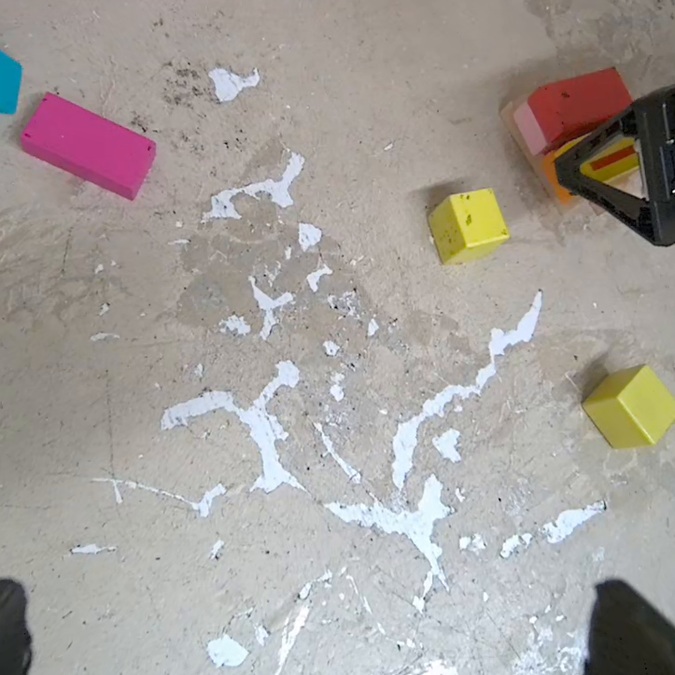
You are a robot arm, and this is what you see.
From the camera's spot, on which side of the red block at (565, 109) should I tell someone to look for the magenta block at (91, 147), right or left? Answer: left
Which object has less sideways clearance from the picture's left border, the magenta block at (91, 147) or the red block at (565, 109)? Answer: the magenta block
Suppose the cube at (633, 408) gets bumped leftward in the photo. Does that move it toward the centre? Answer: yes
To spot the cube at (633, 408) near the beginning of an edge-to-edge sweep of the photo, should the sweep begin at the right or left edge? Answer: right
